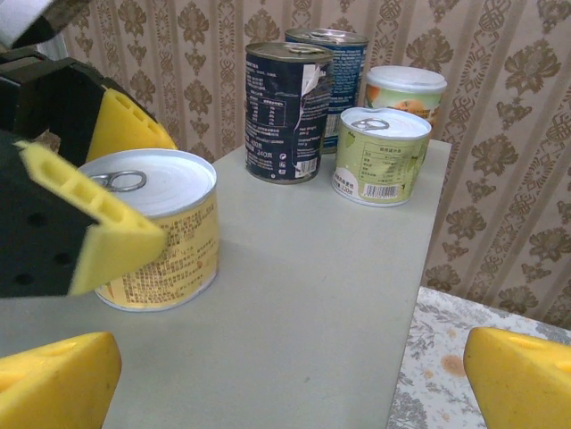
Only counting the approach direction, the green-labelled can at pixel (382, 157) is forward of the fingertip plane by nineteen centimetres.
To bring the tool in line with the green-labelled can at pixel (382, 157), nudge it right.
